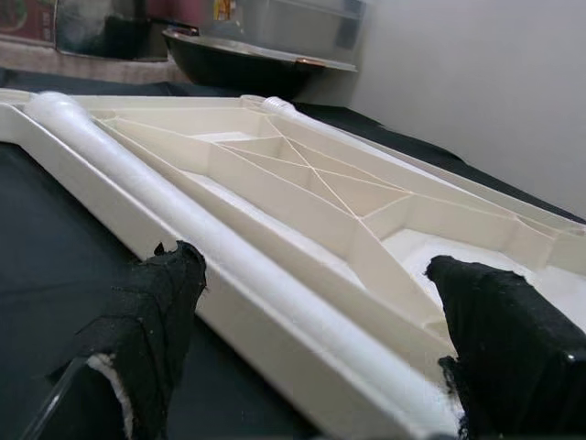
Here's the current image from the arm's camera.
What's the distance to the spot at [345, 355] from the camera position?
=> It's 123 millimeters away.
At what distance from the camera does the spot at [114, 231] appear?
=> The camera is 215 millimeters from the spot at [114, 231].
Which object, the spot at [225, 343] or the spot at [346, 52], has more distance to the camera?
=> I think the spot at [346, 52].
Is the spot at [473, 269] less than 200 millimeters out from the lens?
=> yes
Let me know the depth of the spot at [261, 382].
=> I'd say 150 millimeters.
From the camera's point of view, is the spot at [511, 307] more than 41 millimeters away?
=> yes
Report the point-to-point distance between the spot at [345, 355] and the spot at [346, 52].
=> Straight line: 776 millimeters.
